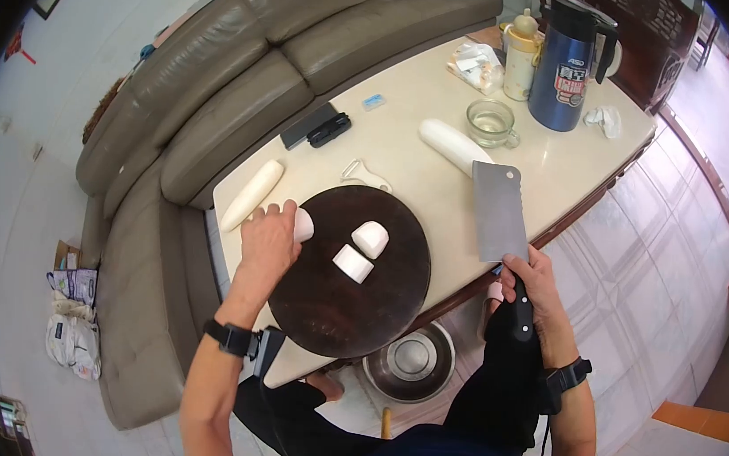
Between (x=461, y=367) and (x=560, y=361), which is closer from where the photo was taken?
(x=560, y=361)

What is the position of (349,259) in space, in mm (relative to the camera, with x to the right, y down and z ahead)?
(-23, 47, 415)

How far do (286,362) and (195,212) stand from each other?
126.2cm

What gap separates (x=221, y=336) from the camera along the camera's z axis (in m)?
0.276

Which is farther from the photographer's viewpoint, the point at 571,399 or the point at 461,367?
the point at 461,367

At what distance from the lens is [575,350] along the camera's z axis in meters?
0.267

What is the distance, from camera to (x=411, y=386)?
0.732 m

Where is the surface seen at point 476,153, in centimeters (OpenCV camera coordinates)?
(20.3, -14.0, 45.9)

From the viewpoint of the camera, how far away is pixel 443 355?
0.794 m

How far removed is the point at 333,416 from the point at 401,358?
448 millimetres

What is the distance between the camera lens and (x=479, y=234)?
14.92 inches

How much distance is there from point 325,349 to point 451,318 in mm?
576

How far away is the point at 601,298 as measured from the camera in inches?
27.42

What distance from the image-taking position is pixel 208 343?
27.3 cm

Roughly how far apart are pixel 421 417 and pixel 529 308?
69.8 centimetres

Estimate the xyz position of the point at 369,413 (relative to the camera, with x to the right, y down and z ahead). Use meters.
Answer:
(0.015, 0.650, 0.800)

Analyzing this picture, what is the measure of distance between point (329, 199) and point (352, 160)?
0.124 metres

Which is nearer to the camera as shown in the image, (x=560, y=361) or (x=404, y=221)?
(x=560, y=361)

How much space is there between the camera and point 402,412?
2.517 ft

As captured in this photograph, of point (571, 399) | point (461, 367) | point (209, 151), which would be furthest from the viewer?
point (209, 151)

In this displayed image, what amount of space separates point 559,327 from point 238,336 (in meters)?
0.414

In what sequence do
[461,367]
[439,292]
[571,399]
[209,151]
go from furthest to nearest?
[209,151] > [461,367] > [439,292] > [571,399]

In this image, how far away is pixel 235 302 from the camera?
0.975ft
